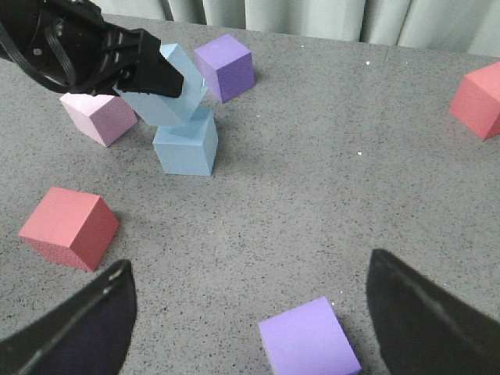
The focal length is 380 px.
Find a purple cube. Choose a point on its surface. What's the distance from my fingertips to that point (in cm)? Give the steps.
Where the fingertips would meet: at (257, 283), depth ≈ 11.7 cm
Purple cube: at (224, 64), depth ≈ 52.2 cm
Ahead = object depth − fingertip depth = 52.2 − 11.7 = 40.5 cm
Right of the fingertips ≈ -3.4 cm
Down from the fingertips ≈ -18.6 cm
Distance = √(ahead² + right² + down²) = √(40.5² + (-3.4)² + (-18.6)²) = 44.7 cm
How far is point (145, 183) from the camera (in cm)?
48.5
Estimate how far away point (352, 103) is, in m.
0.543
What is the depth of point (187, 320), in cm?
37.9
